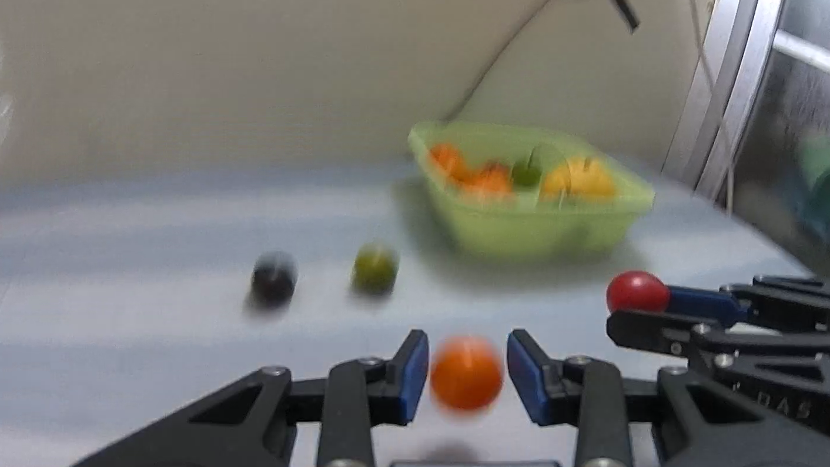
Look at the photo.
I want to know how far the light green basket at [524, 226] is from the camera. Give it in centimeters. A rough figure will do.
=> 28 cm
I want to know how far the green fruit at [377, 263] is from the camera. Give it in centimeters. A rough figure will do.
=> 24 cm
I want to know how far the orange tomato at [468, 364] is from the camera. Give it in centimeters. A rough figure will do.
=> 14 cm
Based on this photo, what's the distance between the green fruit at [377, 263] and the orange tomato at [468, 364] in centimeters? A rough figure will do.
=> 12 cm
